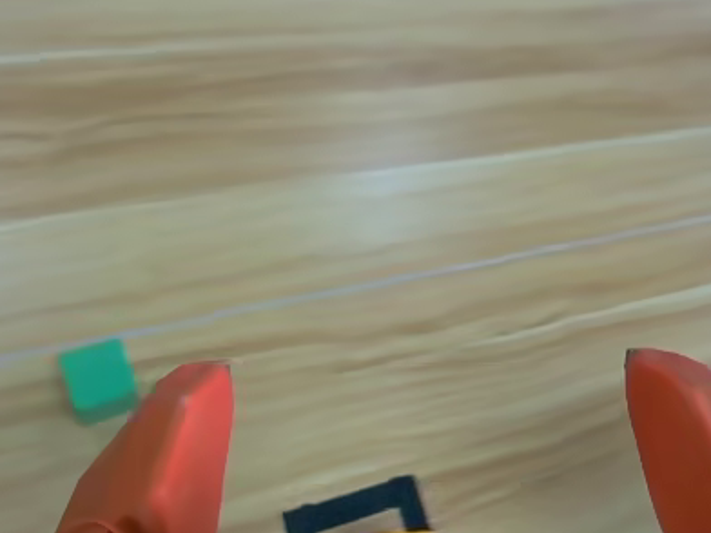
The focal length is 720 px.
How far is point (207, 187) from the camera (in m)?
0.567
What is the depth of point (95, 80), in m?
0.573
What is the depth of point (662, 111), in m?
0.732
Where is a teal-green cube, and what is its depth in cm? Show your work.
Location: (95, 370)
Edge pixels: (88, 347), (111, 415)
Apparent span = √((111 - 88)² + (415 - 347)²) = 72 px
Physical span ≈ 4.7 cm
Distance = focal length · physical span / apparent span = 720 · 4.7 / 72 = 47.0 cm
